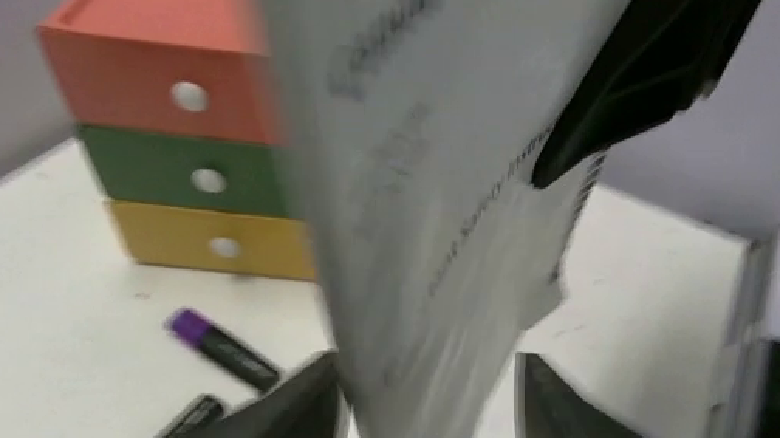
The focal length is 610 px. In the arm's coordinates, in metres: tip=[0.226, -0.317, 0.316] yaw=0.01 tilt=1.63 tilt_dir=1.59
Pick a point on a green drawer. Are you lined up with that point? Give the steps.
Green drawer: pixel (144, 167)
Spot straight below the gripper: (420, 420)
Gap right in the image ~ -0.213 m
Gap up in the image ~ 0.296 m
Image right, in the arm's axes = (cos(yaw), sin(yaw)) = (cos(0.01), sin(0.01)) = (1.000, 0.010)
Image up, in the arm's axes = (-sin(yaw), cos(yaw)) = (-0.010, 1.000)
Move = gap right * image right + gap up * image up = -0.213 * (1.000, 0.010) + 0.296 * (-0.010, 1.000) = (-0.216, 0.294) m
Target = tip + move = (0.226, -0.317) + (-0.216, 0.294) = (0.010, -0.023) m
Length of the move = sqrt((-0.216)**2 + 0.294**2) = 0.365 m
Lined up (within 0.02 m)? 0.365 >= 0.02, so no
